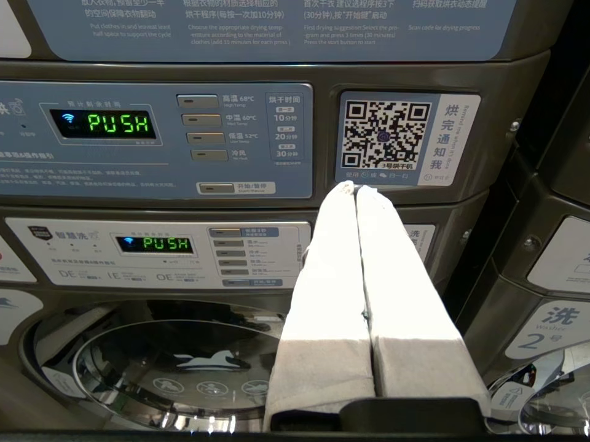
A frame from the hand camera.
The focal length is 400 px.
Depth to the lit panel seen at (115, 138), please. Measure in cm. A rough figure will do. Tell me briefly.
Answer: About 31 cm from the camera.
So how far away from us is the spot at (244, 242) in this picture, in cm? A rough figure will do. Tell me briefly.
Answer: Depth: 39 cm.
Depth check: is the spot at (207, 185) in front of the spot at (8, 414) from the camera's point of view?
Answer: yes
